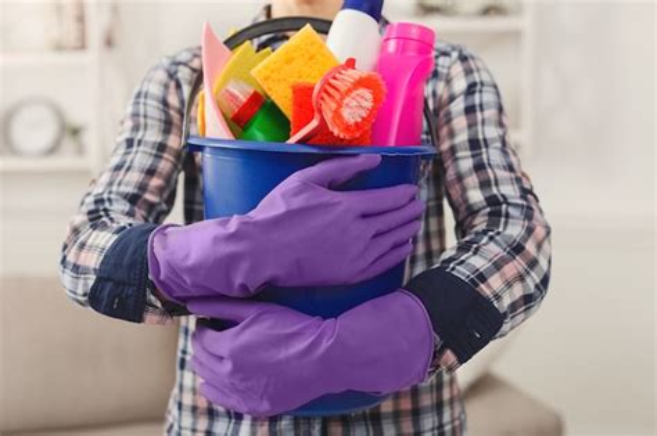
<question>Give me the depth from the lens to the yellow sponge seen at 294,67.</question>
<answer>The distance between the lens and the yellow sponge seen at 294,67 is 1.36m.</answer>
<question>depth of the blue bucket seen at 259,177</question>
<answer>The image puts the blue bucket seen at 259,177 at a depth of 1.35m.</answer>
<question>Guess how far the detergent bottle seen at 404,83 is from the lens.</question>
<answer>The distance between the camera and the detergent bottle seen at 404,83 comes out to 1.39m.</answer>
